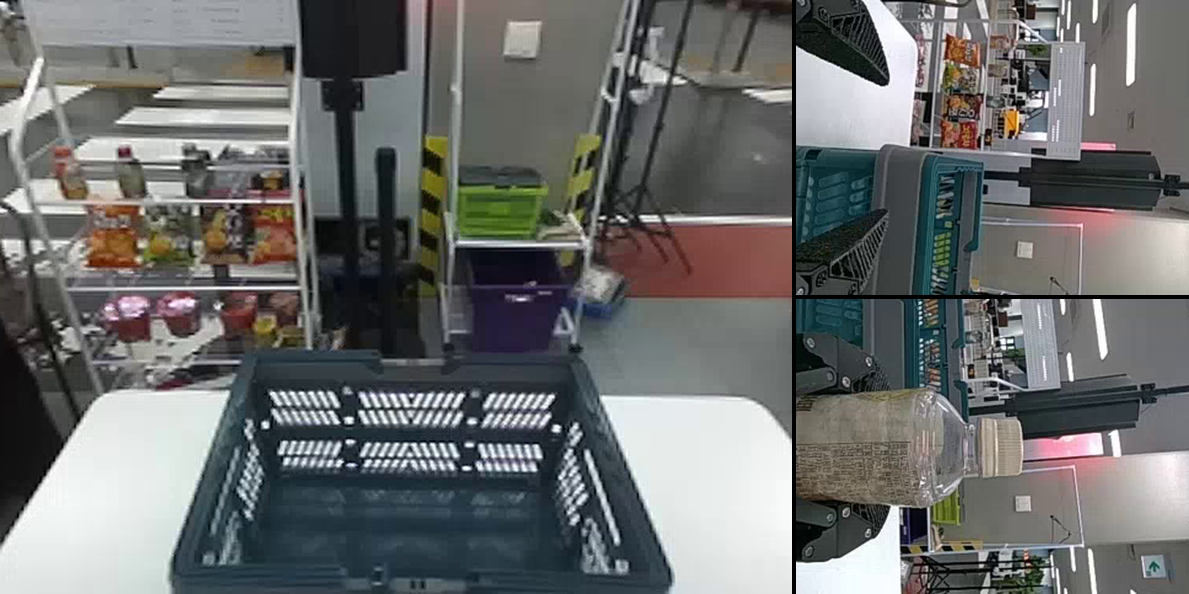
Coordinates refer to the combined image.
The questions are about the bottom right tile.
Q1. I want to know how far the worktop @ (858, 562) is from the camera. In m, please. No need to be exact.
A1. Looks like 0.58 m.

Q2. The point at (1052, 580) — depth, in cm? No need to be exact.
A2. The point at (1052, 580) sits about 401 cm away.

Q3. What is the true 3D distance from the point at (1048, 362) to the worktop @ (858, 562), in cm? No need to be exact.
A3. They're about 145 cm apart.

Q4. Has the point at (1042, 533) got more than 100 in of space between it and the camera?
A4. No.

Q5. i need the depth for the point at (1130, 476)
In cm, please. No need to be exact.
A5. 216 cm.

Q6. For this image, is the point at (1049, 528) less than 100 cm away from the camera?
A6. No.

